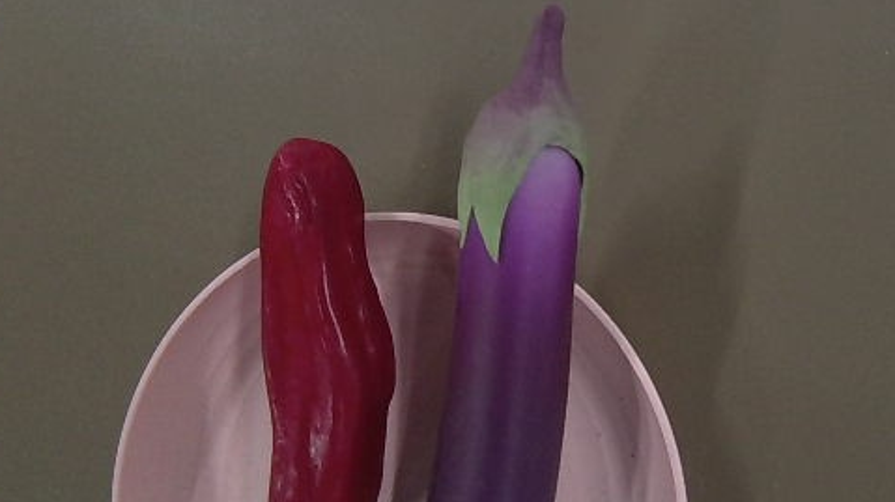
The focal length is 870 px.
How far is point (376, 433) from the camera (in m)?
0.277
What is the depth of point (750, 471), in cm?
29.3
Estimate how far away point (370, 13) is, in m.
0.335
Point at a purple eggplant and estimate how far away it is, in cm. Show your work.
Location: (490, 501)
Edges: (456, 318), (570, 335)
Apparent size = √((570 - 456)² + (335 - 318)²) = 115 px
Physical size ≈ 3.5 cm
Distance from the camera = focal length × physical size / apparent size = 870 × 3.5 / 115 = 26.5 cm
